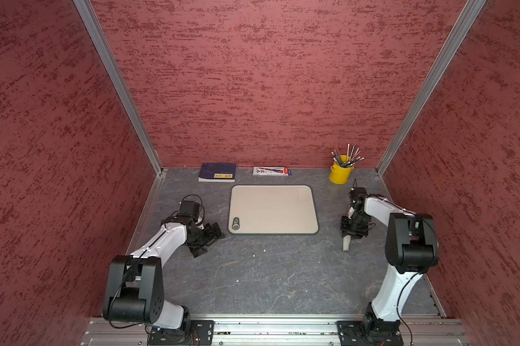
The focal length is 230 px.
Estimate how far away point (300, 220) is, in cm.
103.1
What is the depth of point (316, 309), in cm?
80.5
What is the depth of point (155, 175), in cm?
125.9
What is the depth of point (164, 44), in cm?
81.2
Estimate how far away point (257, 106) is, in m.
0.981
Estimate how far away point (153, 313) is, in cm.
45.3
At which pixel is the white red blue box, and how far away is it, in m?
(263, 170), 1.202 m
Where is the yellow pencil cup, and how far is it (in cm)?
(339, 174), 114.1 cm
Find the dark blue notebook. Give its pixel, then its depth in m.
(209, 172), 1.209 m
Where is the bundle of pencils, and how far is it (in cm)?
(353, 155), 110.6 cm
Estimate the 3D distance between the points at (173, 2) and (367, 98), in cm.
77.9
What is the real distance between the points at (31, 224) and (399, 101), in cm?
130.2
